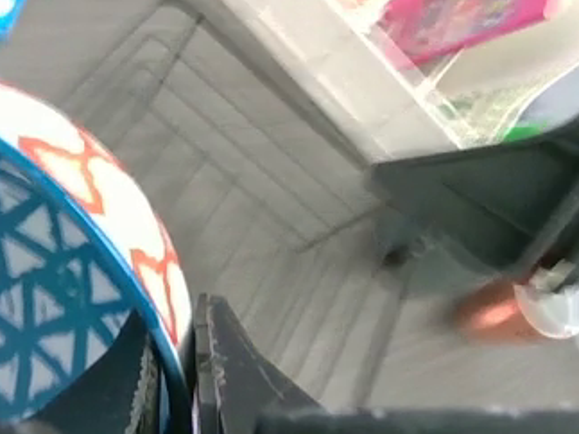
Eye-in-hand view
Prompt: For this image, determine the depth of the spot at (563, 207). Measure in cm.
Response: 30

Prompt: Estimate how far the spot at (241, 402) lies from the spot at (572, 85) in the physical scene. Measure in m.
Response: 0.82

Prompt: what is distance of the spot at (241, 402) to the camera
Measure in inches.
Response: 3

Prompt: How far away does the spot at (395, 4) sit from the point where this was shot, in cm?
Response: 76

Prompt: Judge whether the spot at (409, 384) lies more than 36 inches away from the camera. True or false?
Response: False.

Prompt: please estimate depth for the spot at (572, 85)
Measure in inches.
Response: 33

